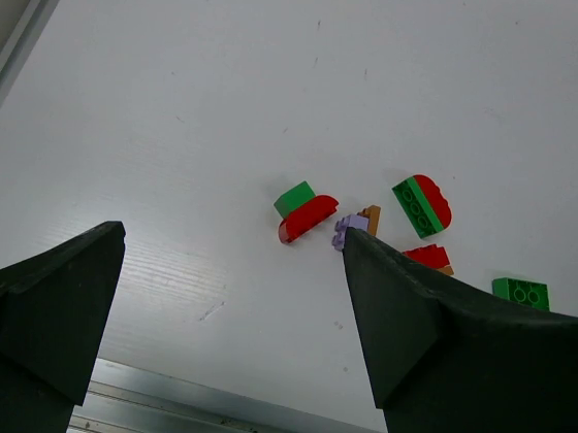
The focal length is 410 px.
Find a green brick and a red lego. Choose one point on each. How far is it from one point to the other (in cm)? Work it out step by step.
Green brick: pixel (420, 213), depth ≈ 42.2 cm
Red lego: pixel (308, 215), depth ≈ 39.1 cm
Difference in the image plane ≈ 12.3 cm
Depth difference = 42.2 - 39.1 = 3.1 cm
Total distance = √(difference in the image plane² + depth difference²) = √(12.3² + 3.1²) = 12.7 cm
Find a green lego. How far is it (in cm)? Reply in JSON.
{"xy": [519, 291], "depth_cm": 41.6}
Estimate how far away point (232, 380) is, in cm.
36.6
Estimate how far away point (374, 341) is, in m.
0.112
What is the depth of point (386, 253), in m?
0.112
